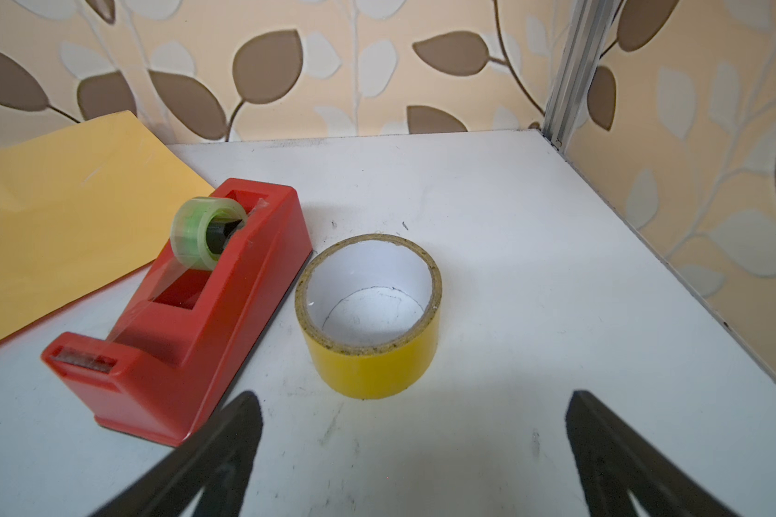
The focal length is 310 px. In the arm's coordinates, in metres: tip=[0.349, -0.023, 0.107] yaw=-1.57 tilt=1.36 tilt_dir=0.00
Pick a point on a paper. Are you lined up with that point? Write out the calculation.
Paper: at (71, 200)
Where the gripper would land if it went straight down: (405, 502)
Gap right in the image ≈ -0.352 m
Gap up in the image ≈ 0.231 m
Image right, in the arm's axes = (cos(yaw), sin(yaw)) = (cos(-1.57), sin(-1.57)) = (0.001, -1.000)
Image up, in the arm's axes = (-sin(yaw), cos(yaw)) = (1.000, 0.001)
Move = gap right × image right + gap up × image up = -0.352 × (0.001, -1.000) + 0.231 × (1.000, 0.001) = (0.231, 0.352) m
New position = tip + move = (0.349, -0.023) + (0.231, 0.352) = (0.580, 0.329) m
Length of the move = √(0.231² + 0.352²) = 0.421 m
Lined up (within 0.02 m)? 0.421 ≥ 0.02, so no
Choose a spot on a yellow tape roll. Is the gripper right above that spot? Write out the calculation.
Yellow tape roll: at (368, 291)
Where the gripper would land if it went straight down: (405, 502)
Gap right in the image ≈ -0.031 m
Gap up in the image ≈ 0.122 m
Image right, in the arm's axes = (cos(yaw), sin(yaw)) = (cos(-1.57), sin(-1.57)) = (0.001, -1.000)
Image up, in the arm's axes = (-sin(yaw), cos(yaw)) = (1.000, 0.001)
Move = gap right × image right + gap up × image up = -0.031 × (0.001, -1.000) + 0.122 × (1.000, 0.001) = (0.122, 0.031) m
New position = tip + move = (0.349, -0.023) + (0.122, 0.031) = (0.471, 0.008) m
Length of the move = √(0.122² + 0.031²) = 0.126 m
Lined up (within 0.02 m)? 0.126 ≥ 0.02, so no
